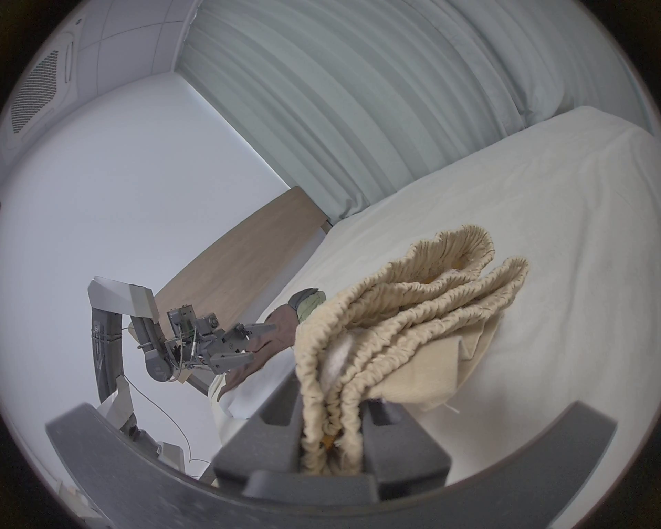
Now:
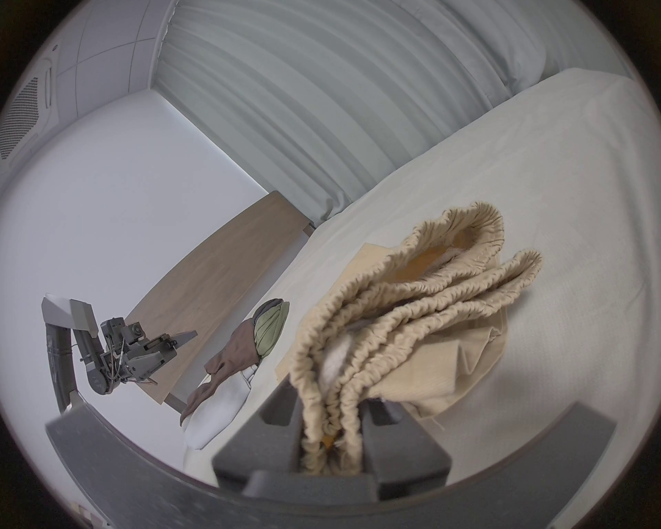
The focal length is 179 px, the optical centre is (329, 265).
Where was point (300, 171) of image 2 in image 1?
[323, 171]
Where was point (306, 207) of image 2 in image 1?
[326, 204]
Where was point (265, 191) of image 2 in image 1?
[287, 186]
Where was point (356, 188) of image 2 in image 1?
[375, 192]
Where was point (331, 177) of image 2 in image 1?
[352, 180]
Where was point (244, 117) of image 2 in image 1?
[272, 113]
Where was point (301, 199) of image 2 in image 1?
[321, 197]
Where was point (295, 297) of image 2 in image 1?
[330, 288]
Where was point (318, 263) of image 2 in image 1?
[348, 260]
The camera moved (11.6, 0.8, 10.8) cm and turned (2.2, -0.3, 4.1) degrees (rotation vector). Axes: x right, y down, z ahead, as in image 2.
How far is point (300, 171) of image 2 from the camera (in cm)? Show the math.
Same point in image 1: (323, 171)
Lens distortion: too large to triangulate
Depth ≈ 113.1 cm
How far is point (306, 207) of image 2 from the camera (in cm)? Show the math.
Same point in image 1: (326, 204)
Lens distortion: small
Corrected for the turn = (326, 204) rotated by (-2.2, 0.3, -4.1) degrees = (323, 212)
Disparity in x = 323 - 306 = 17 px
Pixels from centre = 323 - 329 = -6 px
Depth = (focal length * move right - pixels from centre * move ahead) / disparity = (179 * 11.6 - (-6) * 10.8) / 17 = (2076.4 - (-64.8)) / 17 = 2141.2 / 17 = 126.0 cm
